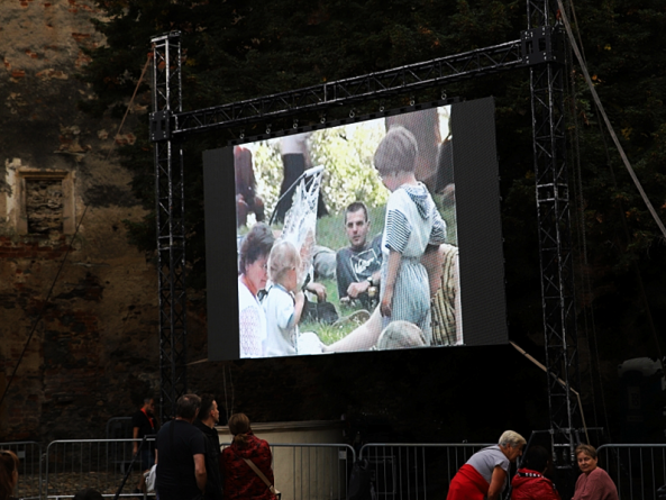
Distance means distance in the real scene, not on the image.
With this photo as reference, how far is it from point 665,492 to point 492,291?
3446mm

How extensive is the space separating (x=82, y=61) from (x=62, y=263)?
3899mm

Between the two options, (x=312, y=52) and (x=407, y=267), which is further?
(x=312, y=52)

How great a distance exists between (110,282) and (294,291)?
7.49 m

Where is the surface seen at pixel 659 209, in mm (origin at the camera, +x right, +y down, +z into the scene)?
(3831, -474, 12285)

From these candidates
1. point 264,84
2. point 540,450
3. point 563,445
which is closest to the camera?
point 540,450

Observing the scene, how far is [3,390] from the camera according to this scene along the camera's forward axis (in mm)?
18120

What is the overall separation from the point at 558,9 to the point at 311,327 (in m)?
4.47

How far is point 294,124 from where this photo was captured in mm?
13713

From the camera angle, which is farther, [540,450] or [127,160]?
[127,160]

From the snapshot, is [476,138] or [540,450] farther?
[476,138]

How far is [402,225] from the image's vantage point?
11520mm

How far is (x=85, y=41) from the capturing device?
1904cm

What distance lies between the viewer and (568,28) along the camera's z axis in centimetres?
1022

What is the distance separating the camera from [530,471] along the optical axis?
21.6 feet

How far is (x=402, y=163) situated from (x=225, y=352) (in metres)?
3.34

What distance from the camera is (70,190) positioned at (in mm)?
18906

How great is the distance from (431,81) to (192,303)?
920 cm

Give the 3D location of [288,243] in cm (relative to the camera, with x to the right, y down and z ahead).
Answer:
(-53, -8, 1252)

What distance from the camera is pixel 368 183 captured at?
1189 centimetres

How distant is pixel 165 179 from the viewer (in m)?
15.2

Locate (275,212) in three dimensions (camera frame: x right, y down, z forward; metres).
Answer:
(-0.69, -0.45, 12.68)

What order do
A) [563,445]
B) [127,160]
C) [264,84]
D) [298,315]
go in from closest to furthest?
[563,445], [298,315], [264,84], [127,160]
